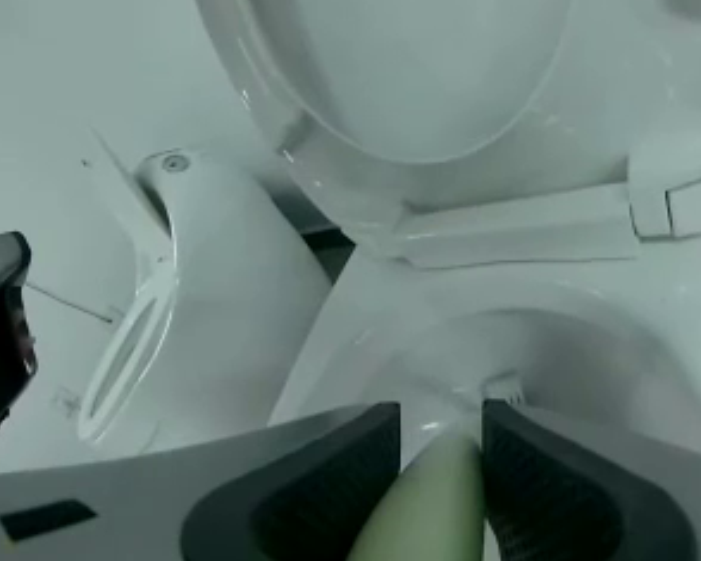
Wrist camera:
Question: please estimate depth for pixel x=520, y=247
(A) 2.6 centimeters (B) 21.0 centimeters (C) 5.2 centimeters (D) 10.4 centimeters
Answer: B

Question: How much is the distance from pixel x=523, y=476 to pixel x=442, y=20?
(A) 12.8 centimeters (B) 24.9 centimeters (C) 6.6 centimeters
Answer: B

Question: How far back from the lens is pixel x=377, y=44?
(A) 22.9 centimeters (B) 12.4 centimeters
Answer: A

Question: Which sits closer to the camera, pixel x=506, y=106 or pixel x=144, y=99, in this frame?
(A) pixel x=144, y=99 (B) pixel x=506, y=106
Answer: B

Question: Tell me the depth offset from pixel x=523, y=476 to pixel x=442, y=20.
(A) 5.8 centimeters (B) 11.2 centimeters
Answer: B

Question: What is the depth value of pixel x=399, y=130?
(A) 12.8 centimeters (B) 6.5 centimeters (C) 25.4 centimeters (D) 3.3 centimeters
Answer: C

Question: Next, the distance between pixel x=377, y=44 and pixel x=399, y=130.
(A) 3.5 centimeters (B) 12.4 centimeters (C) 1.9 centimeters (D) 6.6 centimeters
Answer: D

